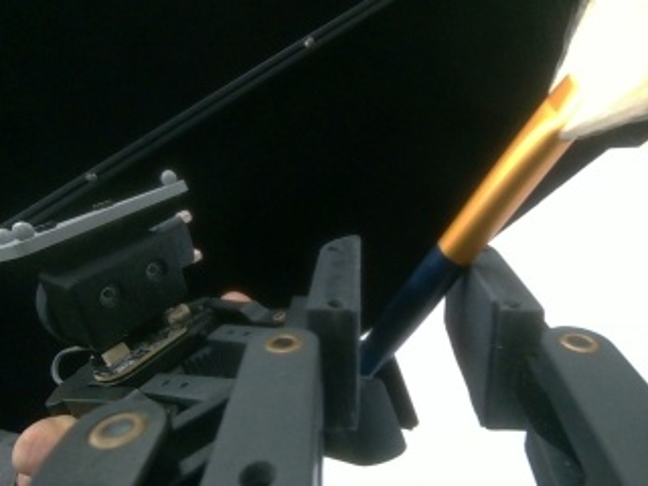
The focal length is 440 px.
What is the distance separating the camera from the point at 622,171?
45.6cm

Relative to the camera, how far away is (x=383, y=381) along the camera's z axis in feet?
0.36

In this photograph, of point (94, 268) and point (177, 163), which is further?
point (177, 163)

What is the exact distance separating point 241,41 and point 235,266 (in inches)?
17.57

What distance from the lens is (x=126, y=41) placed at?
84.6cm

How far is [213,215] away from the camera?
0.92 m

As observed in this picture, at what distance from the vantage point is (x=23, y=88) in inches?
33.48

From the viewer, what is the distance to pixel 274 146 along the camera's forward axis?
0.90 m

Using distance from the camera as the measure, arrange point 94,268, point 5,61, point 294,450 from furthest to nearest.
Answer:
point 5,61
point 94,268
point 294,450

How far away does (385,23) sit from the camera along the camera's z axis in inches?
33.49

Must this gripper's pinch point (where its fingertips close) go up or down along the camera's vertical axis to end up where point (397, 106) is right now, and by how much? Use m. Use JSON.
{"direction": "up", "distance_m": 0.285}

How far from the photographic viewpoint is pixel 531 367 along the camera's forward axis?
66 mm

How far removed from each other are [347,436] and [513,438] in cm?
20.0

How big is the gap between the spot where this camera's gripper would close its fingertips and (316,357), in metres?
0.05

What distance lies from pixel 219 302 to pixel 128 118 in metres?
0.81

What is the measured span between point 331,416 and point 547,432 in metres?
0.04

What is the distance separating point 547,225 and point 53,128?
0.88 m

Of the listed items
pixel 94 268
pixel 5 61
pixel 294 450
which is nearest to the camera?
pixel 294 450

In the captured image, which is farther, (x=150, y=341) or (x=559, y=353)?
(x=150, y=341)

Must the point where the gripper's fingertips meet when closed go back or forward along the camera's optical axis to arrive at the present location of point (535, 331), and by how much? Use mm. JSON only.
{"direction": "back", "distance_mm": 44}

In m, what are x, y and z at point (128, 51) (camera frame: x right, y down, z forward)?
(-0.362, -0.357, 0.852)

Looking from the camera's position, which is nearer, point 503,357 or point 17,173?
point 503,357

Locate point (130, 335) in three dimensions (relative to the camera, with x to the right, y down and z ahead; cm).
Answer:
(-7.2, 3.5, 17.3)

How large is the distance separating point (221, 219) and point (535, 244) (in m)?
0.65

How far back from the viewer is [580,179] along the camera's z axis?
49.9 cm

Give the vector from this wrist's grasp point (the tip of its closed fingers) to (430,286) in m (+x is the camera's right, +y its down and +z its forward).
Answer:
(0.002, 0.002, -0.026)

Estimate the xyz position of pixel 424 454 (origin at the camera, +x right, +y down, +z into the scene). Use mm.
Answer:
(68, 144, 294)
